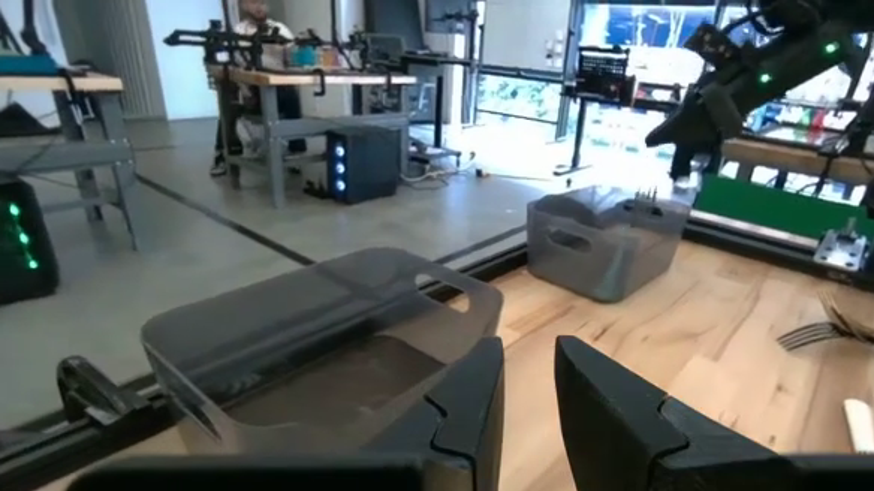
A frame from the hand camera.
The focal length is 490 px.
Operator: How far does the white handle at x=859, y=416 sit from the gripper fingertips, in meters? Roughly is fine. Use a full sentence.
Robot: The gap between the jaw tips and the white handle at x=859, y=416 is about 0.40 meters.
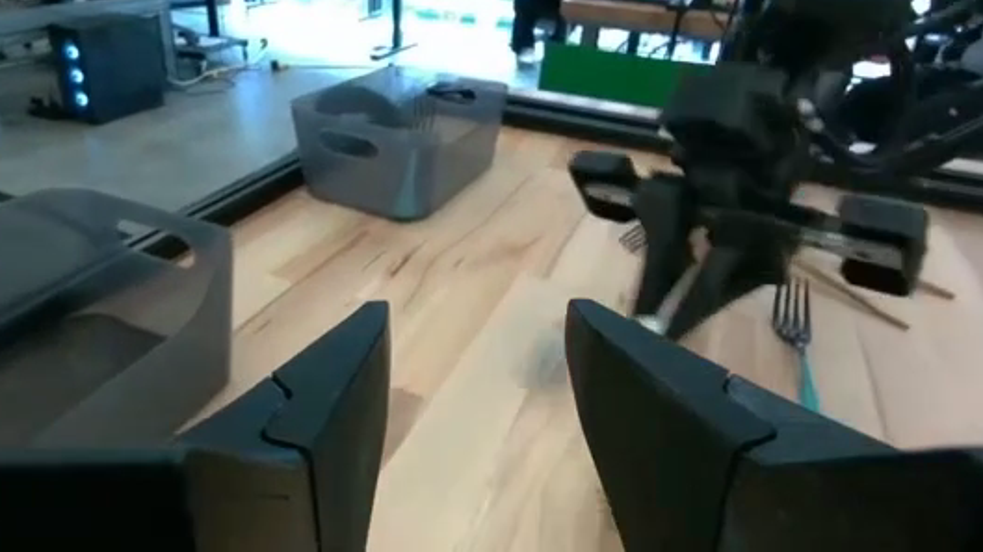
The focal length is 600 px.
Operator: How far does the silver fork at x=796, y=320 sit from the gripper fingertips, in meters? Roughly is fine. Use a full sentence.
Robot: The gap between the jaw tips and the silver fork at x=796, y=320 is about 0.37 meters.
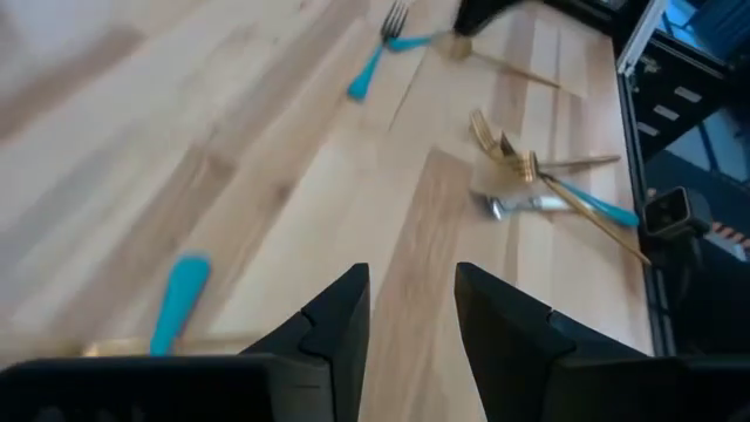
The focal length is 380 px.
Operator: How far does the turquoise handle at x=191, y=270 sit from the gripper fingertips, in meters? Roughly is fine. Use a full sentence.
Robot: The gap between the jaw tips and the turquoise handle at x=191, y=270 is about 0.18 meters.
